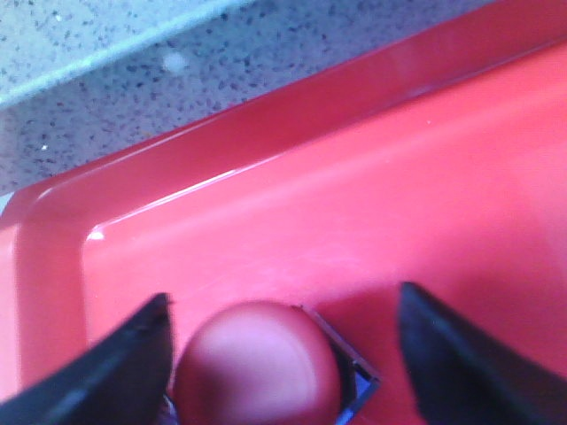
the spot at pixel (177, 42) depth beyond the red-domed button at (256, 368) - 2.4cm
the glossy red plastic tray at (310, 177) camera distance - 19.0cm
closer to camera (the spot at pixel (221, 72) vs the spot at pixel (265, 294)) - the spot at pixel (221, 72)
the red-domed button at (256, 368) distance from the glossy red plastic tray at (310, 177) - 10.8cm
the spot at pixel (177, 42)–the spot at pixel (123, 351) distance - 7.9cm
